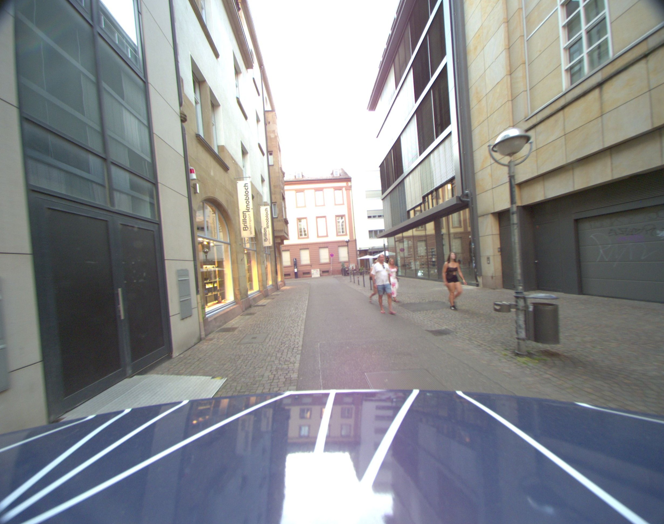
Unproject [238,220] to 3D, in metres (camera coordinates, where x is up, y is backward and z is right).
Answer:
(1.57, -9.34, -3.52)

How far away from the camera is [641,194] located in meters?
5.77

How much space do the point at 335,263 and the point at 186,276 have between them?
30.0 meters

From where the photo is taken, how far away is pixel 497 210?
31.1 ft

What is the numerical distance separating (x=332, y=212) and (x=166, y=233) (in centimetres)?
3120

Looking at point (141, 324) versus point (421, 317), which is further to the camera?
point (421, 317)

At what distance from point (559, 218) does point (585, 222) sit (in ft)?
2.31

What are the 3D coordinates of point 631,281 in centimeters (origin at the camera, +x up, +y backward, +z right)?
(-50, -617, 762)

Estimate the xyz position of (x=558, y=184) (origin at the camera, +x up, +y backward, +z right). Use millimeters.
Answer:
(2301, -7340, 6781)

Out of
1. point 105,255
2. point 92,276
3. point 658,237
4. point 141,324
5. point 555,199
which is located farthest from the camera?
point 555,199

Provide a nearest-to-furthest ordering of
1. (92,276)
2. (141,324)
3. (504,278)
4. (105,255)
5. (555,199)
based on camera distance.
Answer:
(92,276) → (105,255) → (141,324) → (555,199) → (504,278)

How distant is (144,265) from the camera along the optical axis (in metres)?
3.96

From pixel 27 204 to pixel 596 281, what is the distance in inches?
454

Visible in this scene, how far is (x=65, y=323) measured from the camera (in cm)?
259

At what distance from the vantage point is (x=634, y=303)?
6.13 meters

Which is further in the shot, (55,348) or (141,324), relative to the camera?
(141,324)

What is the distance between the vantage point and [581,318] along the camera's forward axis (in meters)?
5.68

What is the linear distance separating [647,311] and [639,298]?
65 cm

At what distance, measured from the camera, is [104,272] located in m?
3.17

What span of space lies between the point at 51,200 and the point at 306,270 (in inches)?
1235

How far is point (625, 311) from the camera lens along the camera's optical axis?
5.77 m

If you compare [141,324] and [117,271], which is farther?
[141,324]

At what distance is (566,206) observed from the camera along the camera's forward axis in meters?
7.54
